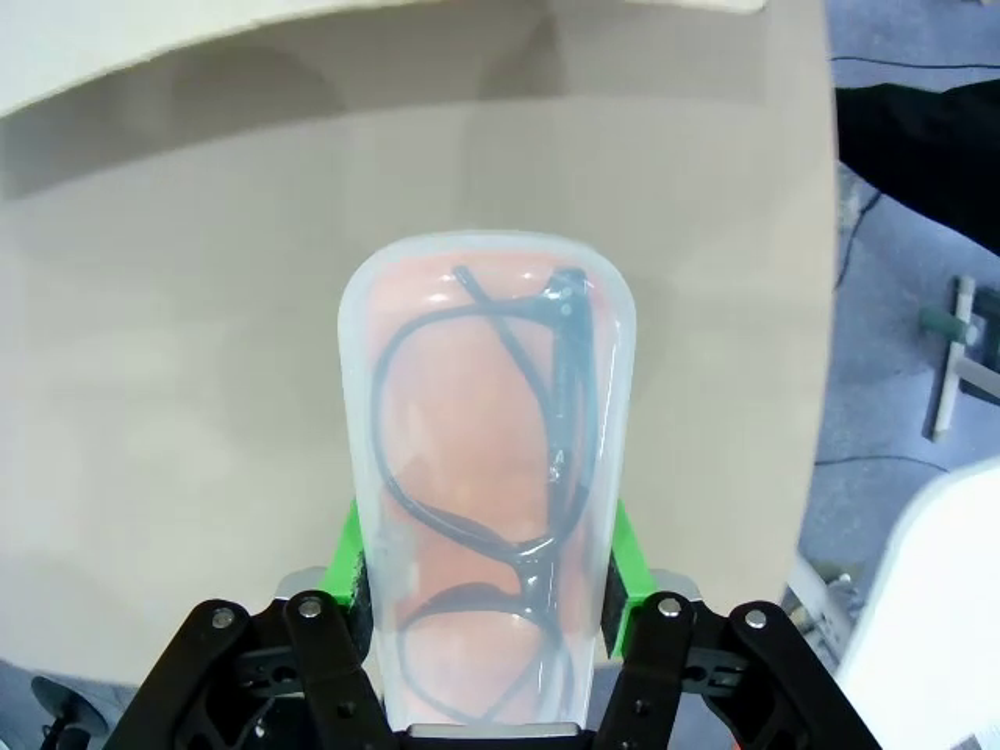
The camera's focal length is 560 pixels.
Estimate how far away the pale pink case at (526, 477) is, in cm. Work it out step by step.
True span ~ 5.6 cm
Edge pixels: (356, 482), (620, 475)
Apparent span = sqrt((620 - 356)**2 + (482 - 475)**2) = 264 px
Depth = focal length * true span / apparent span = 560 * 5.6 / 264 = 11.9 cm
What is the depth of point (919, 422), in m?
1.254
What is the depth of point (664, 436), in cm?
25.8
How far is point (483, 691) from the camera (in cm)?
12.8
